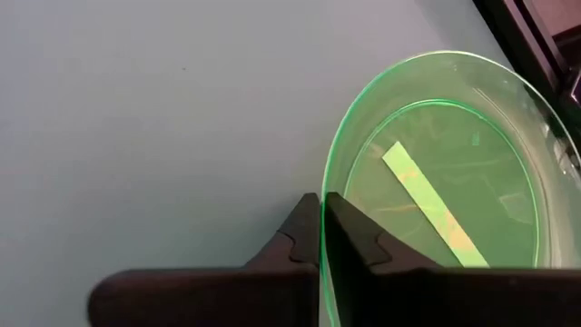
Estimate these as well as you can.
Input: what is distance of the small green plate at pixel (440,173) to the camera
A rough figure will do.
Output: approx. 15 cm
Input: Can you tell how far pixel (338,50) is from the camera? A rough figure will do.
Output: approx. 13 cm
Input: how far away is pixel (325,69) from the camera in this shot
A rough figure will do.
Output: approx. 12 cm
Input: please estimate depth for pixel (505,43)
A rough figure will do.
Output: approx. 17 cm
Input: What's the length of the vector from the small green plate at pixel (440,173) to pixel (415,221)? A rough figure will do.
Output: approx. 3 cm
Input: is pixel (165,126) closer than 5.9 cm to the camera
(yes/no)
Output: no
